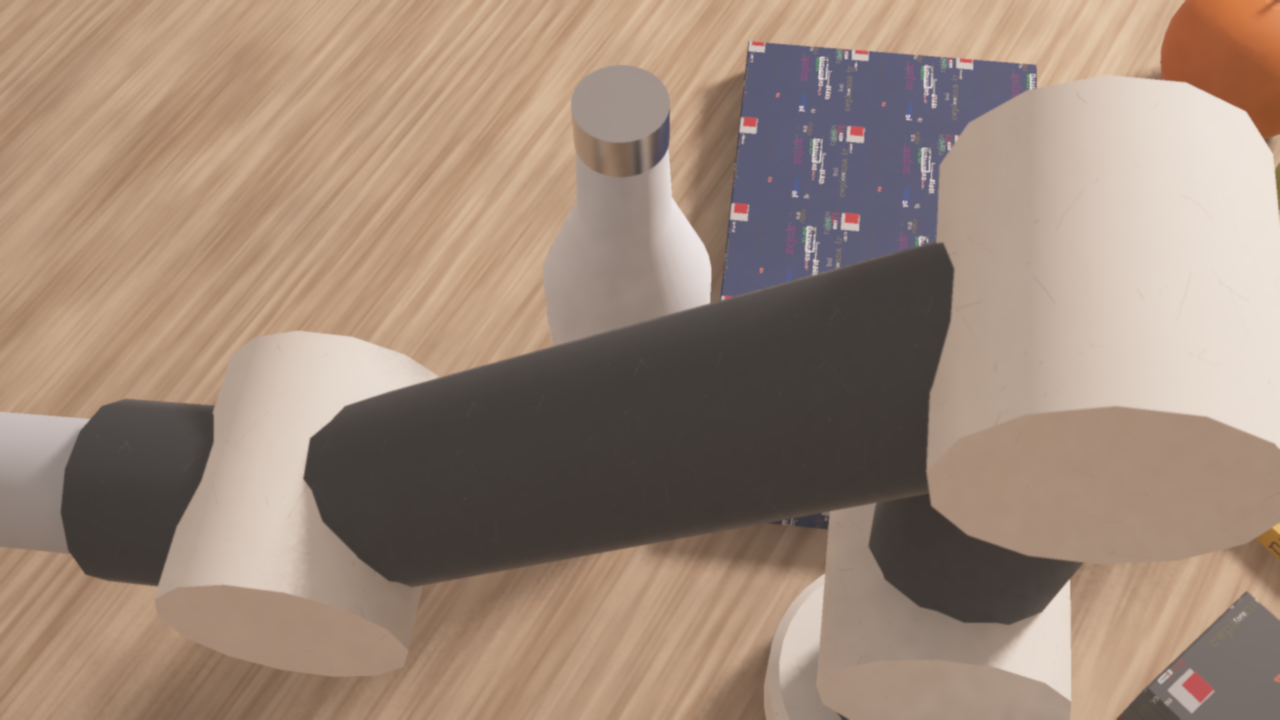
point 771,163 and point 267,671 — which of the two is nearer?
point 267,671

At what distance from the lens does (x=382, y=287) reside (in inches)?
27.08

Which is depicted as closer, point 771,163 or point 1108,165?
point 1108,165

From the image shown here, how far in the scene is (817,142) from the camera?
0.698 metres

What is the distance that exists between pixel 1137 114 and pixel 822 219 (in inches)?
14.19

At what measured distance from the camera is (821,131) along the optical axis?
2.301ft

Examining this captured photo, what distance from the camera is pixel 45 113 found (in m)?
0.742

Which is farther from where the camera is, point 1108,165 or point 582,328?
point 582,328

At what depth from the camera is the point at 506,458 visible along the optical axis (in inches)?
15.18

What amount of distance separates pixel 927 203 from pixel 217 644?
38.0cm

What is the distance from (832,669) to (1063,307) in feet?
0.578

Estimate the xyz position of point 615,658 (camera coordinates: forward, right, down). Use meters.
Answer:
(0.597, -0.010, 0.121)

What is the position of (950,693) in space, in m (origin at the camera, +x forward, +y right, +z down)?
(0.439, 0.092, 0.099)

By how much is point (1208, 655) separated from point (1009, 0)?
452mm

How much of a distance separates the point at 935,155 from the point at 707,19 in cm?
15.1

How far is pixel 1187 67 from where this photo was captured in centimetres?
68.7

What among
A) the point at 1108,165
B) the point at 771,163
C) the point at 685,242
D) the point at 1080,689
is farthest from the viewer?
the point at 771,163

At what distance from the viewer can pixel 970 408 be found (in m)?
0.302

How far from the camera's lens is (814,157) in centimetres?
69.4

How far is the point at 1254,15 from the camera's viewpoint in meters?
0.668

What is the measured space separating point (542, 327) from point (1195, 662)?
1.136 ft

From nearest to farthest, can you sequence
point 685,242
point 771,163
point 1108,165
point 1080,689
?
1. point 1108,165
2. point 685,242
3. point 1080,689
4. point 771,163

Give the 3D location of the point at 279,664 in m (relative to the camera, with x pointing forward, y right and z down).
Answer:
(0.468, -0.114, 0.097)
